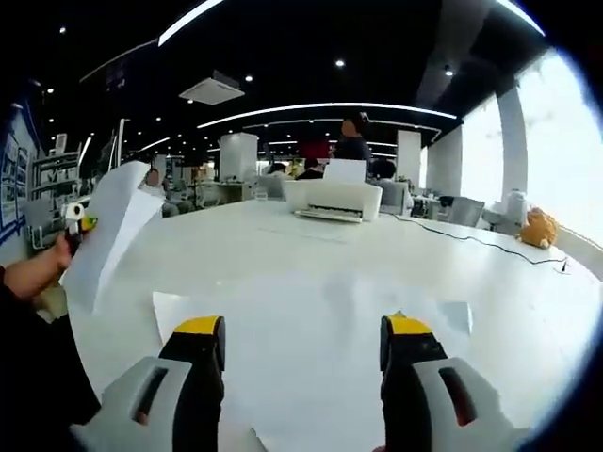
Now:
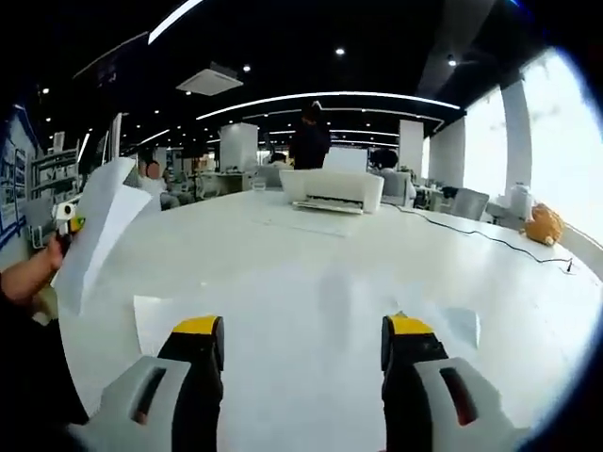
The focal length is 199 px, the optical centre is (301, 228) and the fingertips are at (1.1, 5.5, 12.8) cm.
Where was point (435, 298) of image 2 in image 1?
[433, 298]
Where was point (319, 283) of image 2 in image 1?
[321, 288]
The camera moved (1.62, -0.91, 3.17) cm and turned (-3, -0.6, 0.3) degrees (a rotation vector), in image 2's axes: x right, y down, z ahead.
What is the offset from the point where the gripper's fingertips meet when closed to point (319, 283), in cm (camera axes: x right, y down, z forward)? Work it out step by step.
In image 1: (321, 288)
Lens distortion: small
Without the rotation = (321, 288) rotated by (3, 0.6, -0.3) degrees = (323, 277)
Disparity in y = 277 − 283 = -6 px, too small to triangulate
Depth ≈ 28.4 cm
Right of the camera ≈ 2.6 cm
Down from the camera ≈ 8.1 cm
Offset = (right, down, depth) − fingertips = (2.6, 8.1, 28.4) − (1.1, 5.5, 12.8) = (1.5, 2.6, 15.6) cm
Would the fingertips close on that exact spot? no
